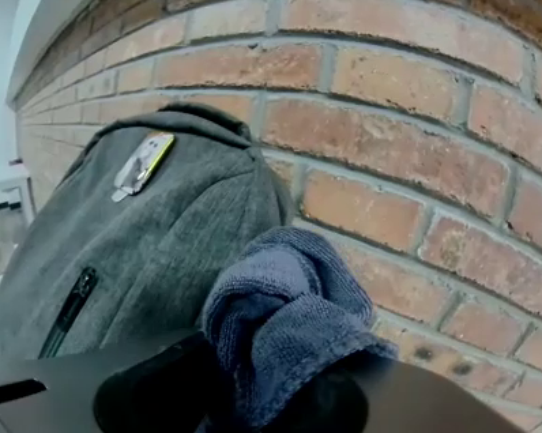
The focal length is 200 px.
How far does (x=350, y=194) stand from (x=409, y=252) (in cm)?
7.5

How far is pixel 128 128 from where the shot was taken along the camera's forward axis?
19.9 centimetres

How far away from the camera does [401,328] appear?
7.39 inches

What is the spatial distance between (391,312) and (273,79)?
259 millimetres

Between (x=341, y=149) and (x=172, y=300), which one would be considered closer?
(x=172, y=300)

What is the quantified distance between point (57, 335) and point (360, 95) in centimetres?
29.0

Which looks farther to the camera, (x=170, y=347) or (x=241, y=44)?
(x=241, y=44)

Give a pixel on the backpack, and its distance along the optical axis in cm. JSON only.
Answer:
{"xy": [128, 248], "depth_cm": 10.7}

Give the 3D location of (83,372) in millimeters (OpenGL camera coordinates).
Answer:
(-55, -48, -37)

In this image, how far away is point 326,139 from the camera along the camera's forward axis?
182 millimetres

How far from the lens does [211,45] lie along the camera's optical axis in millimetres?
198

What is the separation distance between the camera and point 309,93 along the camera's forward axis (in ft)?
0.580

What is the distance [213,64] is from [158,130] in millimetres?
103

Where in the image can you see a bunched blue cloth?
(286,302)

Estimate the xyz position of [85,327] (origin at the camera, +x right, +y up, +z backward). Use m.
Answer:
(-0.108, -0.066, -0.082)

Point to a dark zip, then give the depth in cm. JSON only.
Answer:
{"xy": [68, 309], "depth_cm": 8.6}

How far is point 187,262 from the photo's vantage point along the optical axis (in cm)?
10.4

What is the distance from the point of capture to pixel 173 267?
10.1cm

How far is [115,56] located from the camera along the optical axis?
266 mm

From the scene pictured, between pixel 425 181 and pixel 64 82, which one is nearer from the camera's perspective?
pixel 425 181
